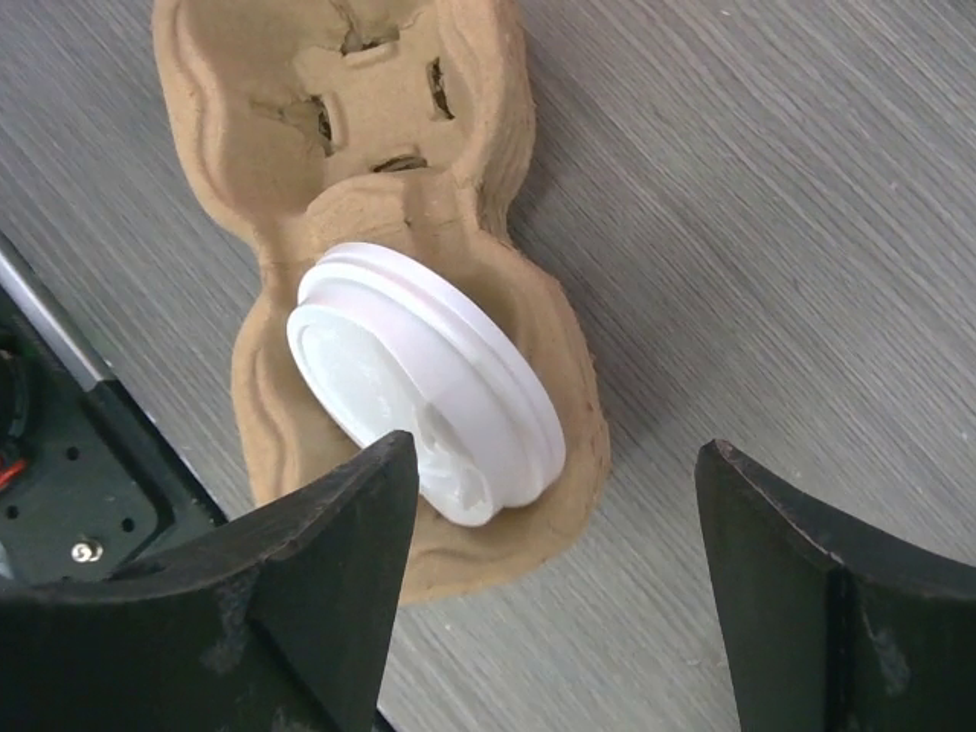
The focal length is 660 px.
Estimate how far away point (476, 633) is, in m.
0.271
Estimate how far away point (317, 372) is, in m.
0.191
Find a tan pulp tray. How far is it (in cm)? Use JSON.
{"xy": [354, 115], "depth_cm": 23.2}
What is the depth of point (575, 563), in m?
0.264
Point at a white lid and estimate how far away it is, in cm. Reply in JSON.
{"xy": [412, 366], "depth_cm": 16.0}
